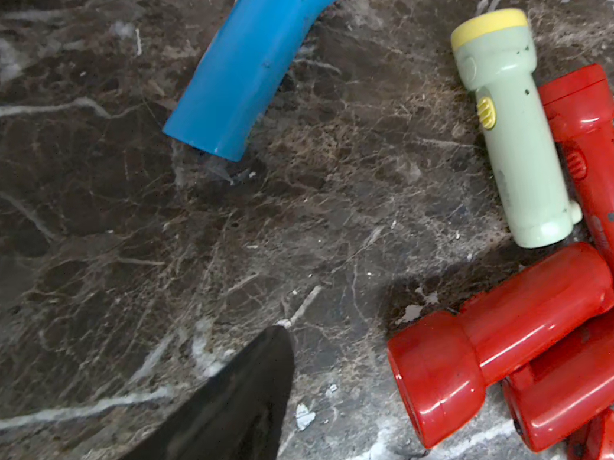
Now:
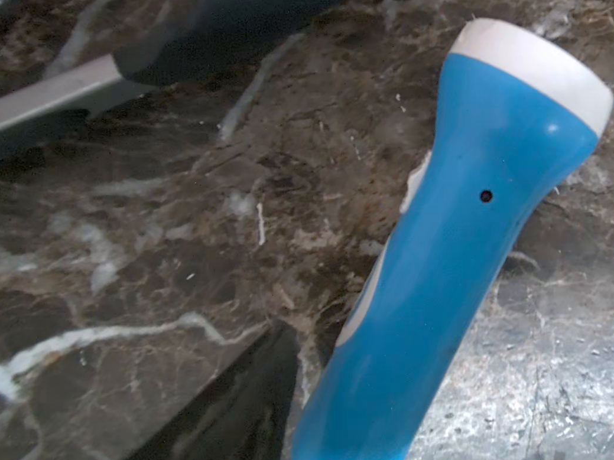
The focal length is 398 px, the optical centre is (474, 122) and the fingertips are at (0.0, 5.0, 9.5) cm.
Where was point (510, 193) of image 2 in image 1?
out of view
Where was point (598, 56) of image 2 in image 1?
out of view
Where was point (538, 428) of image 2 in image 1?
[346, 171]
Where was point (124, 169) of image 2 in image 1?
[30, 3]
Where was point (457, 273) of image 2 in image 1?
[267, 21]
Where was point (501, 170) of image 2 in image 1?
out of view
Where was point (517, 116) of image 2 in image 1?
out of view
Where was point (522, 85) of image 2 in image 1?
out of view
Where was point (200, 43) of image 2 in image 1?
out of view
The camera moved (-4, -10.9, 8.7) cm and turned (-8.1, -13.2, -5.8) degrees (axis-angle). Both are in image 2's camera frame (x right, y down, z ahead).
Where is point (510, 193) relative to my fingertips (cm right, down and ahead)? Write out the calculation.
In image 1: out of view, so can't triangulate
Depth by eye ≈ 9.9 cm
Right of the camera = (x - centre x) × depth / focal length = (510 - 474) × 9.9 / 398 = 0.9 cm
Down from the camera = (y - centre y) × depth / focal length = (193 - 122) × 9.9 / 398 = 1.8 cm
Offset = (right, down, depth) - fingertips = (0.9, 1.8, 9.9) - (0.0, 5.0, 9.5) = (0.9, -3.2, 0.4) cm
Is that point where the fingertips would close? no
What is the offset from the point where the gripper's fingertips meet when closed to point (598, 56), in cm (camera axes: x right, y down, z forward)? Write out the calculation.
In image 1: out of view, so can't triangulate
Depth by eye ≈ 14.4 cm
Right of the camera = (x - centre x) × depth / focal length = (598 - 474) × 14.4 / 398 = 4.5 cm
Down from the camera = (y - centre y) × depth / focal length = (56 - 122) × 14.4 / 398 = -2.4 cm
Offset = (right, down, depth) - fingertips = (4.5, -2.4, 14.4) - (0.0, 5.0, 9.5) = (4.5, -7.4, 4.9) cm
Is that point where the fingertips would close? no
